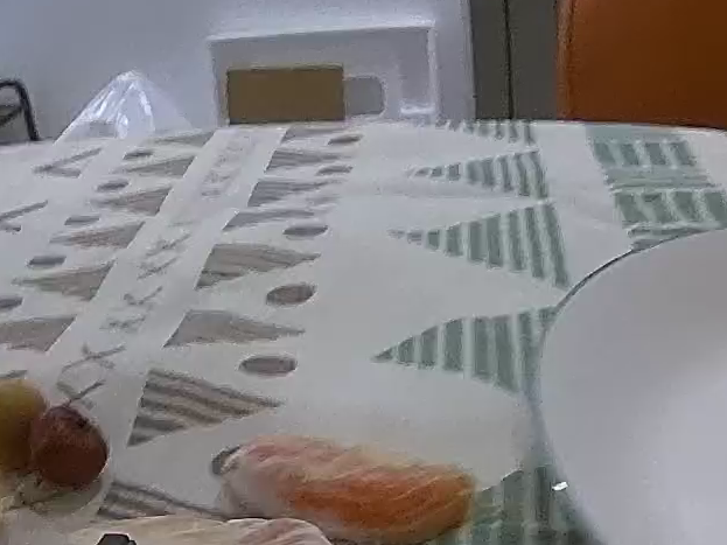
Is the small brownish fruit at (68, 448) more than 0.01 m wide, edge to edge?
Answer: Yes.
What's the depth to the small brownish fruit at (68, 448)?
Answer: Roughly 25 cm.
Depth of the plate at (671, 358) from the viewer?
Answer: Roughly 24 cm.
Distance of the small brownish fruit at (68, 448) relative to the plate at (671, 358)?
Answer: Roughly 18 cm.
